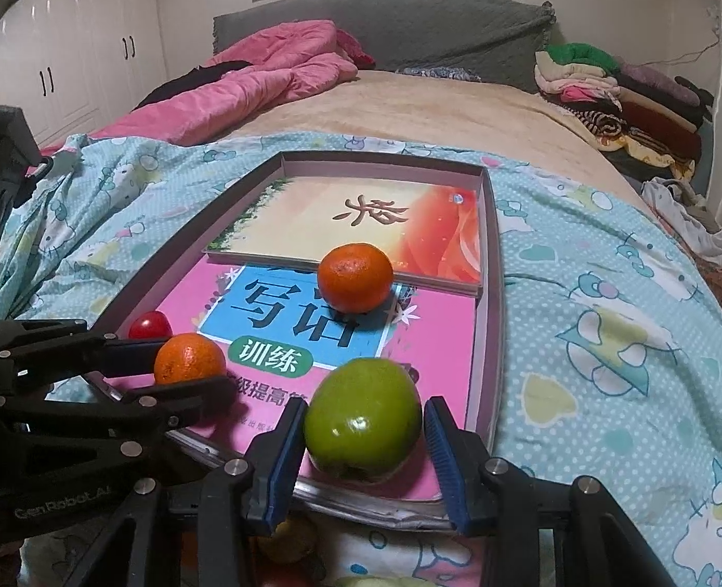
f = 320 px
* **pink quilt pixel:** <269, 79>
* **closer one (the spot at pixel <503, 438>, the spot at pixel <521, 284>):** the spot at pixel <503, 438>
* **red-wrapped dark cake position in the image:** not found
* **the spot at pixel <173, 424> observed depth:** 3.9 in
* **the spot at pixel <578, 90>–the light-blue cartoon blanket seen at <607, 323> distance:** 57.2 in
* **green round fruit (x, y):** <363, 419>
